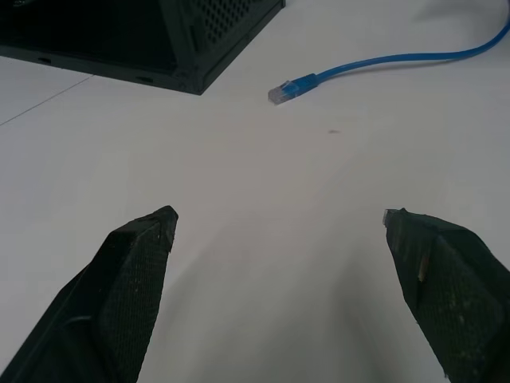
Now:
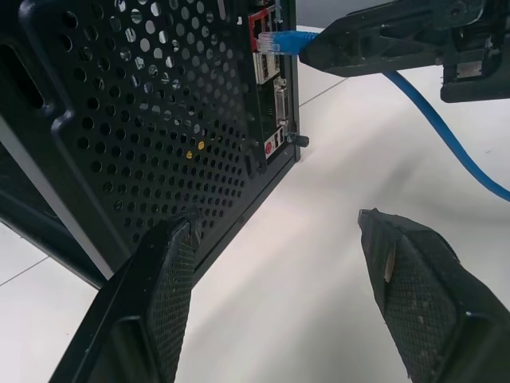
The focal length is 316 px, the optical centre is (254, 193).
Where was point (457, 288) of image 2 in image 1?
on the gripper
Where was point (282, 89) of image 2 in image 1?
out of view
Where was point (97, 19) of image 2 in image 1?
out of view
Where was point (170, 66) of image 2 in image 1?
out of view
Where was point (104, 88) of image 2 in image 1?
out of view
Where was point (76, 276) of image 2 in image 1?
[120, 83]
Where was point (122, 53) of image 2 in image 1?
out of view
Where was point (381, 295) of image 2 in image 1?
on the gripper
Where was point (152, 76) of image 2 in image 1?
out of view
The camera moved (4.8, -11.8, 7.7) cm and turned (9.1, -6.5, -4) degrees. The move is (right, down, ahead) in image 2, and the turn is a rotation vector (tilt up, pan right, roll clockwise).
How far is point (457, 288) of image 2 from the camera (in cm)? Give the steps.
Same point in image 1: it moves with the camera, so can't triangulate
Estimated depth ≈ 6.0 cm
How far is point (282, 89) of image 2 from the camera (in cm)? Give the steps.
Same point in image 1: out of view, so can't triangulate
Estimated depth ≈ 23.3 cm
